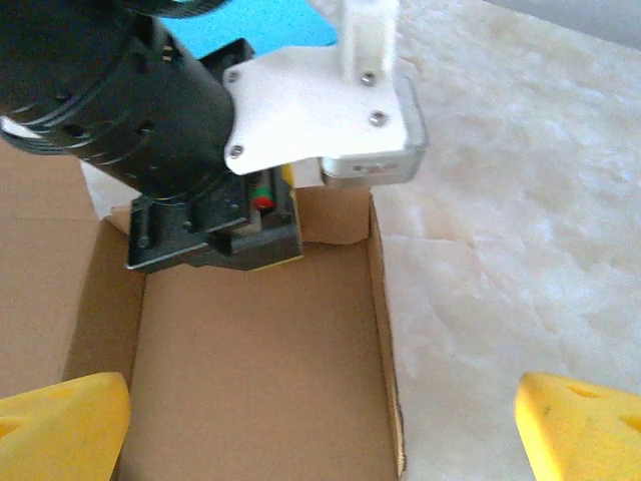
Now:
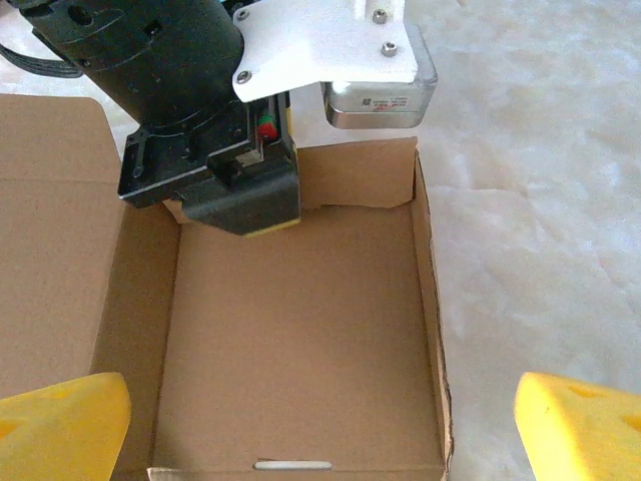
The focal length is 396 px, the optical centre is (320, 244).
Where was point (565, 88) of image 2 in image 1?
[507, 152]
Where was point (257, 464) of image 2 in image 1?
out of view
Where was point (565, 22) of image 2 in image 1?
[507, 94]
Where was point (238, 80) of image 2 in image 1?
moved
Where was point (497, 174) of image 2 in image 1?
[448, 226]
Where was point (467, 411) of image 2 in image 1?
[417, 448]
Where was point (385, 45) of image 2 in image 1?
moved
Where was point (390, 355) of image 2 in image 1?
[347, 394]
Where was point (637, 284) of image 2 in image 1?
[566, 329]
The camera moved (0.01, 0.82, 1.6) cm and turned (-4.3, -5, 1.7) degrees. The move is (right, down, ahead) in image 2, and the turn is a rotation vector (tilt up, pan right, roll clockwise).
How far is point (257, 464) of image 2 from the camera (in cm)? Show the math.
In image 1: out of view, so can't triangulate
Depth ≈ 19.7 cm
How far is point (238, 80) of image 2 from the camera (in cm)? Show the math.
In image 1: it moved, so can't triangulate
Depth ≈ 14.4 cm
